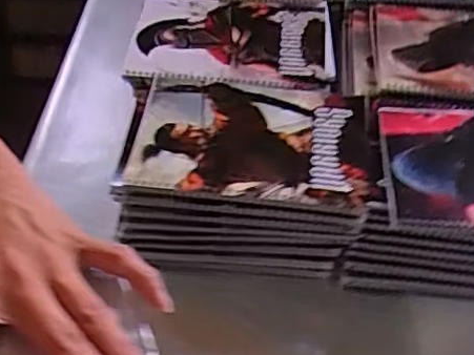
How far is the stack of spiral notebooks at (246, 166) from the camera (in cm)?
61.5
